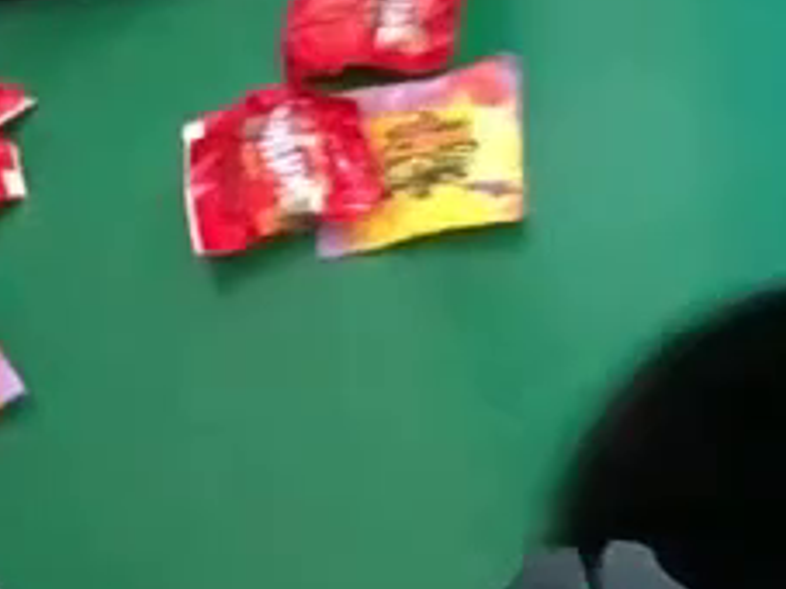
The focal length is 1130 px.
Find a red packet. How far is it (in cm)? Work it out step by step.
Position in the image: (372, 19)
Endpoints: (285, 19), (458, 19)
Span in pixels = 458 - 285 = 173 px
Real span ≈ 7.2 cm
Distance from the camera = focal length * real span / span in pixels = 1130 * 7.2 / 173 = 47.0 cm
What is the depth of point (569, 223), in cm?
40.0
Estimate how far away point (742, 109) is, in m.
0.426
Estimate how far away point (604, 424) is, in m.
0.219
